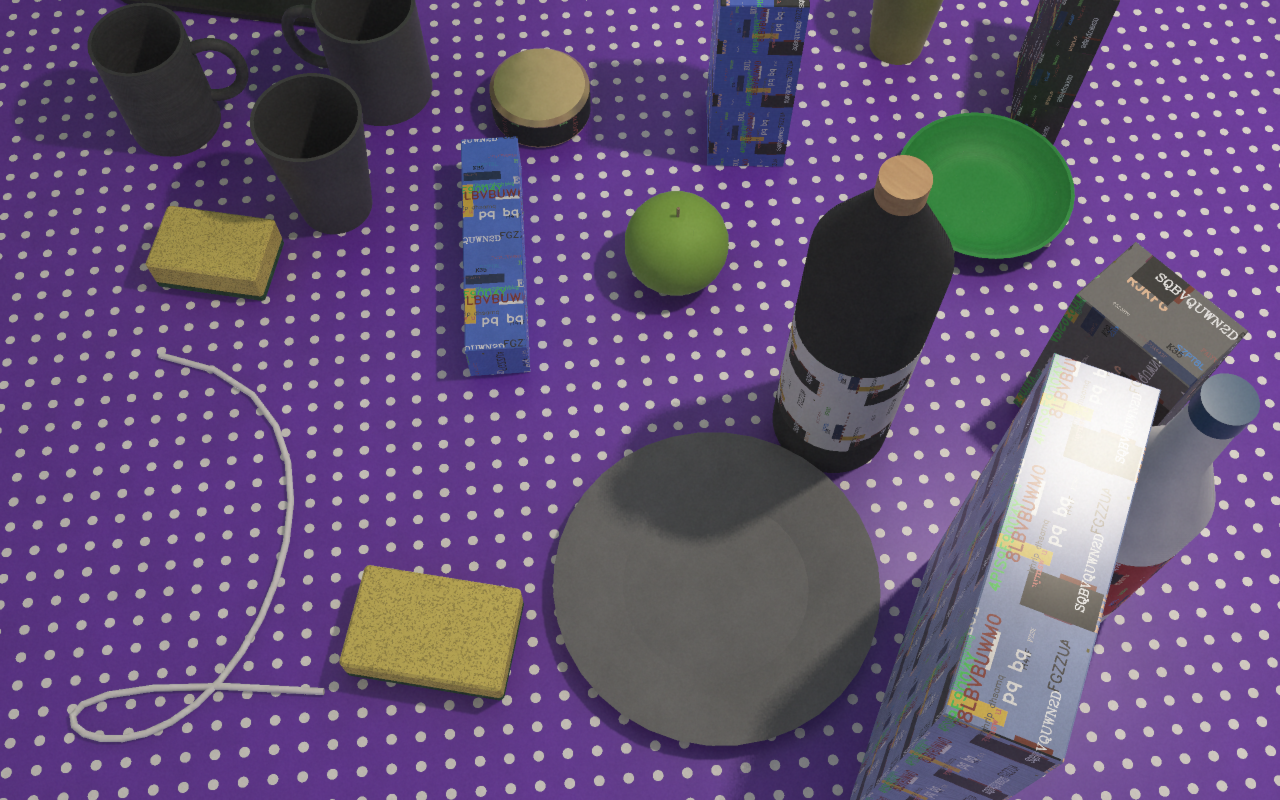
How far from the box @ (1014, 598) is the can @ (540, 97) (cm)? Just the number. 64.8
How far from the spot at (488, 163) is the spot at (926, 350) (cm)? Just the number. 38.1
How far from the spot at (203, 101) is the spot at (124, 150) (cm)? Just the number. 8.8
